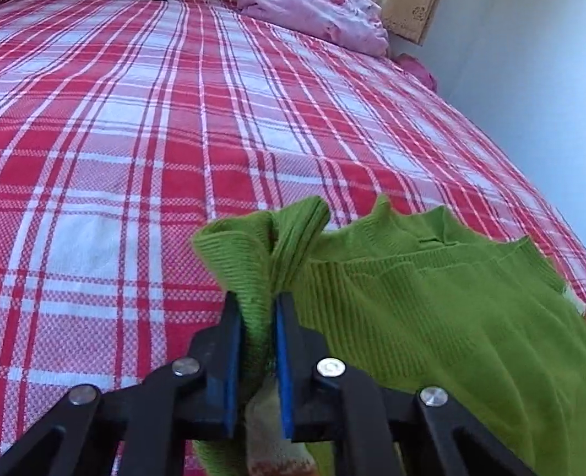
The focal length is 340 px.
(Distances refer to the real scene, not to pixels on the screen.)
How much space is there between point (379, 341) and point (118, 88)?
0.346 m

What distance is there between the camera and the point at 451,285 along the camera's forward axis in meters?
0.234

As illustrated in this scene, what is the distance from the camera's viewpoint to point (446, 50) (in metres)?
1.666

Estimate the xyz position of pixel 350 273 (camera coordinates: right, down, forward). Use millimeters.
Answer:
(36, 22, 207)

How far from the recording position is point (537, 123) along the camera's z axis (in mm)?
1339

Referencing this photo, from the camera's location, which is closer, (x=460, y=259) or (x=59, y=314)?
(x=59, y=314)

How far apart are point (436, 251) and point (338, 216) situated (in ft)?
0.284

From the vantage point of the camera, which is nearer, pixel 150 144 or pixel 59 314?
pixel 59 314

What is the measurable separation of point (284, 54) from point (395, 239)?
0.533 metres

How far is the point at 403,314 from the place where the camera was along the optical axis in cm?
19.8

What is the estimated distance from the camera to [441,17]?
149.2cm

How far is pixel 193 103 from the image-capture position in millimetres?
329

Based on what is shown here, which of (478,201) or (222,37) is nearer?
(478,201)

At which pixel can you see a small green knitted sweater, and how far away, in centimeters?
(451, 314), 20.6 centimeters

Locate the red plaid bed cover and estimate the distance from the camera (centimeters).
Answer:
(49, 182), 17.9 centimeters

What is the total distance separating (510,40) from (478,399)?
2109 millimetres

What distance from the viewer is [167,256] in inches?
7.17

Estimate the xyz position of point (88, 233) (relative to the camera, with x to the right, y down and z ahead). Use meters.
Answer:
(-0.117, -0.001, 0.169)

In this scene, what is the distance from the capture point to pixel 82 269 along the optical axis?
0.503ft
